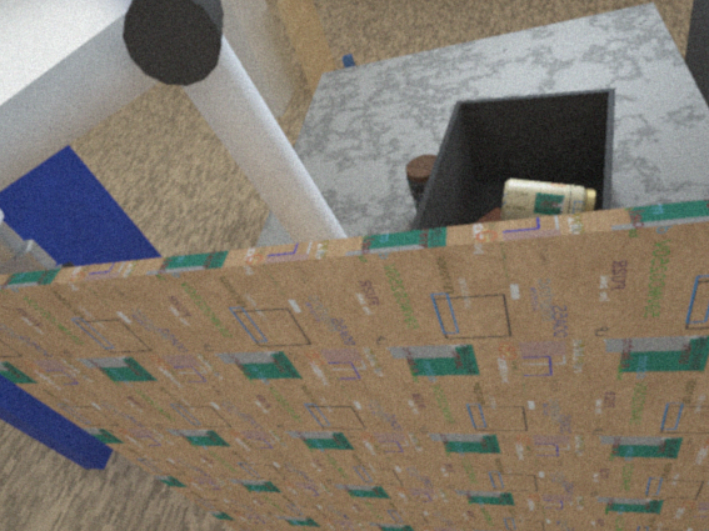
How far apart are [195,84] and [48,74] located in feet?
0.579

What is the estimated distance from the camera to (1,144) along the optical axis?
0.662 metres

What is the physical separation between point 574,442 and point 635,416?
88 millimetres

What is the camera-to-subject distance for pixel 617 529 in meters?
0.783

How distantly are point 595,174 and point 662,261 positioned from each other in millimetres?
816

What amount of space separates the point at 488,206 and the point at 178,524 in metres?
1.448

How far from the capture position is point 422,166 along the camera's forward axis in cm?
109.3

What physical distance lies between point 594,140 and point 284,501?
0.907 meters

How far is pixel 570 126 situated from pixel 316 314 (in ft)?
2.598

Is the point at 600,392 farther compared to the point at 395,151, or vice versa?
the point at 395,151

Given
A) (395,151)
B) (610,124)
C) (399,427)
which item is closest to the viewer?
(399,427)

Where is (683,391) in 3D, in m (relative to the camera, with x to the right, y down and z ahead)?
(0.302, 0.116, 0.477)

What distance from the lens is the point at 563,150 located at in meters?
1.076

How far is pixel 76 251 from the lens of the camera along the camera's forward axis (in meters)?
1.941

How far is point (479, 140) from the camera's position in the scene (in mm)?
1124

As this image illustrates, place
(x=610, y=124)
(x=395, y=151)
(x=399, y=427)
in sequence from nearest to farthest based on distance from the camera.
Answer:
(x=399, y=427), (x=610, y=124), (x=395, y=151)

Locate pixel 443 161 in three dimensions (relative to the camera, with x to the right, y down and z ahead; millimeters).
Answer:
(168, -196, 979)

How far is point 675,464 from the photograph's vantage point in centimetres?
59.1

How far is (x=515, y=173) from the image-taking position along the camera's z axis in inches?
45.65

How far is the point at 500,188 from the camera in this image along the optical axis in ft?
3.884

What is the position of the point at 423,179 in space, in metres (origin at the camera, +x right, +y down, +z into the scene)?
(0.142, -0.179, 1.074)

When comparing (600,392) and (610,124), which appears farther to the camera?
(610,124)
